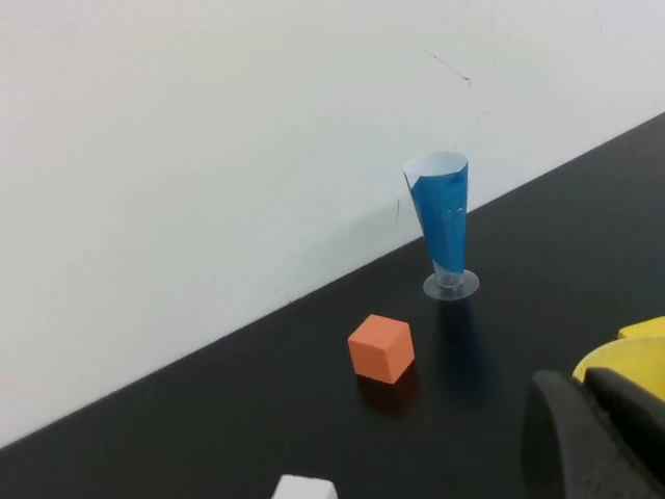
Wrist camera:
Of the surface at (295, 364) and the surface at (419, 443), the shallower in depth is the surface at (419, 443).
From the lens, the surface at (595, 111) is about 86.4 cm away.
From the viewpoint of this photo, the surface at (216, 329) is 63.0 cm away.
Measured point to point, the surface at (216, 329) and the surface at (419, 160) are 25.8 cm apart.
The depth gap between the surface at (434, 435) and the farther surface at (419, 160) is 14.1 cm.
